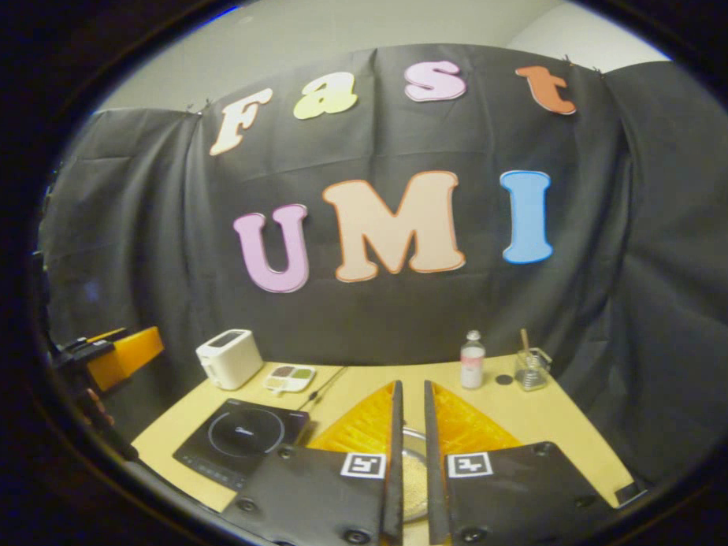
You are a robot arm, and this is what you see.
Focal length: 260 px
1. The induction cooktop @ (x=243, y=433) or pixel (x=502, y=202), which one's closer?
the induction cooktop @ (x=243, y=433)
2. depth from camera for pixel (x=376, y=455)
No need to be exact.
7 cm
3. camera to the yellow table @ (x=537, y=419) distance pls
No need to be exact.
37 cm
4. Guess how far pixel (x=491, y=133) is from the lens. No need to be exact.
56 cm
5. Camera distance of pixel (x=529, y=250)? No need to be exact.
61 cm
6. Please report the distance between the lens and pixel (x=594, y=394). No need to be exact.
55 cm
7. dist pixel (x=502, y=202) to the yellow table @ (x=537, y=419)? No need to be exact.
65 cm
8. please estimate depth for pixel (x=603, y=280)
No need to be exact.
54 cm
